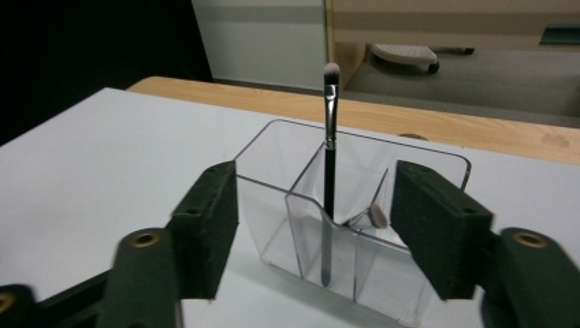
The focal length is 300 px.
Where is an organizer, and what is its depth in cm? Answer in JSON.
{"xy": [378, 278], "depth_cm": 17.1}
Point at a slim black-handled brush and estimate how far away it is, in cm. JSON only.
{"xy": [331, 69], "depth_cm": 18.1}
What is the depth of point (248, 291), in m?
0.225
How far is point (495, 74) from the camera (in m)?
1.601
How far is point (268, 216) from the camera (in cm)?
18.9
